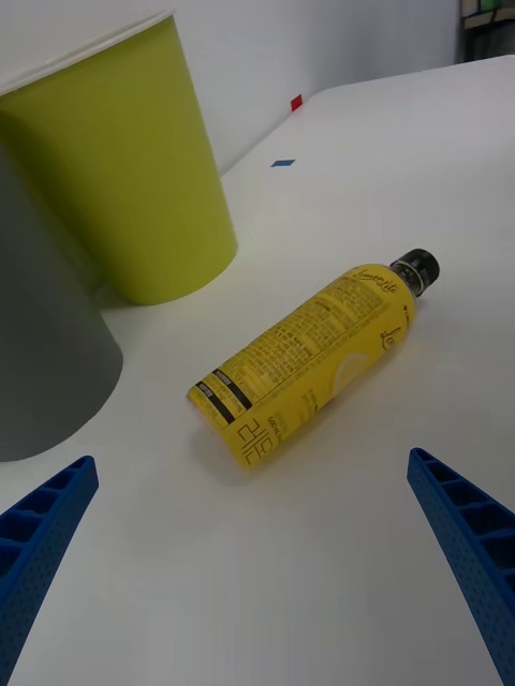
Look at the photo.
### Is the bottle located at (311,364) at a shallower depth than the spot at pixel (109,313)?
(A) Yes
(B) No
(A) Yes

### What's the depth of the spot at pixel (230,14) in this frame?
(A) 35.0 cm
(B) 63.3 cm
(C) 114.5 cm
(B) 63.3 cm

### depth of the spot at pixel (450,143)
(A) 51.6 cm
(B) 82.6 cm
(A) 51.6 cm

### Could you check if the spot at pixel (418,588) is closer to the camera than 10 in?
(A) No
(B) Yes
(B) Yes

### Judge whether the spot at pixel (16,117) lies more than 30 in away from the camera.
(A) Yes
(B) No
(B) No

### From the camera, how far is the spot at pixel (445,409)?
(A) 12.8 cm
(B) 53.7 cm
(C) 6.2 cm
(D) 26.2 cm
(D) 26.2 cm

